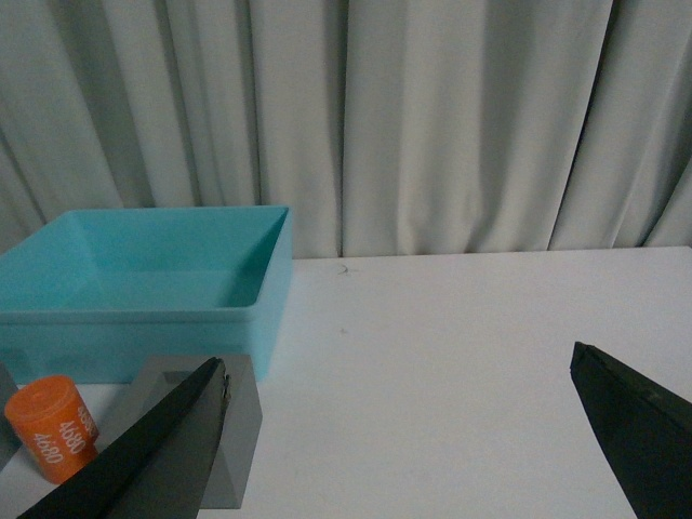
Seen from the wrist camera, the orange cylinder sits off the gripper axis vertically, at nineteen centimetres down.
The forward distance from the fingertips along the tool axis to the orange cylinder is fourteen centimetres.
The TCP must translate sideways to align with the orange cylinder, by twenty-three centimetres left.
